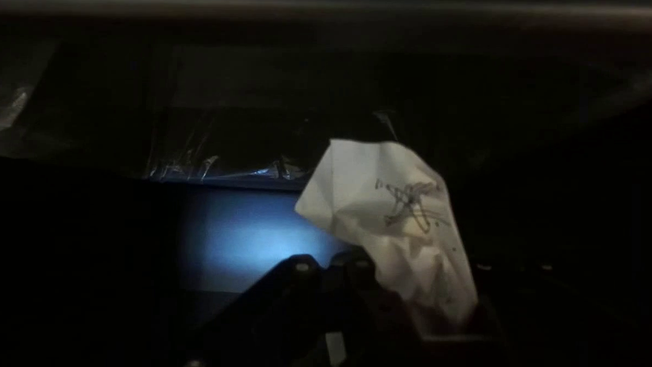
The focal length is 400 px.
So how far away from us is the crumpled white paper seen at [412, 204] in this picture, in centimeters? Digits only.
14
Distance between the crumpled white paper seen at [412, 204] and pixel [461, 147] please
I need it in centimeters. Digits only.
25
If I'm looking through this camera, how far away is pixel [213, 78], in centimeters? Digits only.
47
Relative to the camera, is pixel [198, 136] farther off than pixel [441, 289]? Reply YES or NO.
YES
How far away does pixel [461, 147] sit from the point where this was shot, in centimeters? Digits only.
36
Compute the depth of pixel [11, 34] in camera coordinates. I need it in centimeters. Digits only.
10
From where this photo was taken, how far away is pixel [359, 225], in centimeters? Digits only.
14
